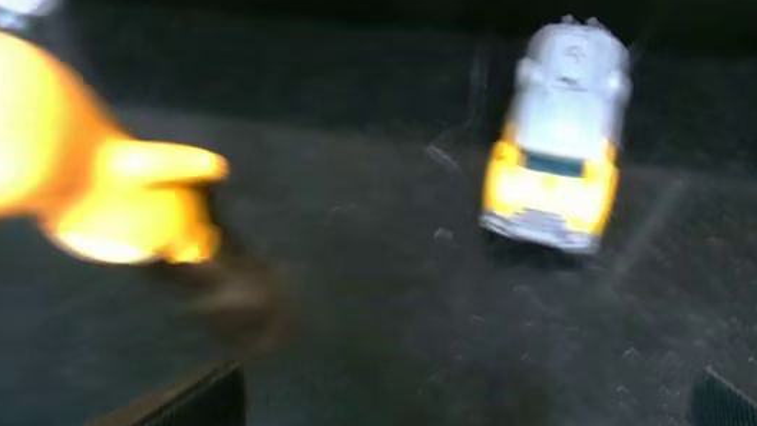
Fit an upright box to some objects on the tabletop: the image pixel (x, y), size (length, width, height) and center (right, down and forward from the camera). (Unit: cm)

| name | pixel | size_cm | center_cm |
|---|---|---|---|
| yellow and white toy car | [552, 172] | [10.1, 6.2, 7.2] | [9.4, -3.4, 23.8] |

